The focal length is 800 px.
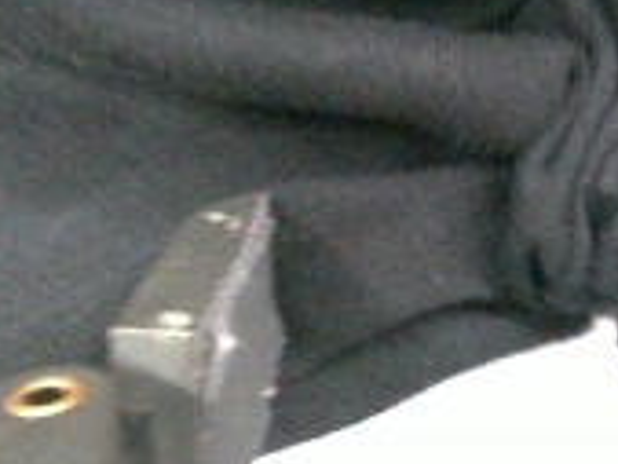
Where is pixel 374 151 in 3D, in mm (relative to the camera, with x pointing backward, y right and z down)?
(-106, 9, -11)

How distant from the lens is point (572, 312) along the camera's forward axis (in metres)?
0.097

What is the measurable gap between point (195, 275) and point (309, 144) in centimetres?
3.5

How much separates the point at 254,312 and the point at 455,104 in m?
0.037

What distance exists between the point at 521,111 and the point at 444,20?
0.020 m

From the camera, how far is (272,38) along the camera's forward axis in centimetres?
10.0

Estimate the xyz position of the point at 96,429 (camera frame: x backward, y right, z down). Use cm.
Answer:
(-6.5, -1.7, 1.6)

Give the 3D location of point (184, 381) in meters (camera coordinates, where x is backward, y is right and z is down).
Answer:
(-0.070, -0.010, 0.013)

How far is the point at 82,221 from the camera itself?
109 mm

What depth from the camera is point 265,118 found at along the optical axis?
0.109m

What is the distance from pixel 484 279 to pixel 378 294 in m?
0.013

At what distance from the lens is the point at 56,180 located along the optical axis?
11.2cm

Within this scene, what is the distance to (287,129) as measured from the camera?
0.108 meters

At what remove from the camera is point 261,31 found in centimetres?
10.1

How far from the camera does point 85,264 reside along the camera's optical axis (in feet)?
0.351

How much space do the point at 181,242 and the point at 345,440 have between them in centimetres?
4.5

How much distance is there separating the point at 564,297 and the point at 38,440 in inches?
2.39

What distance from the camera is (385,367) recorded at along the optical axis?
10.5 cm
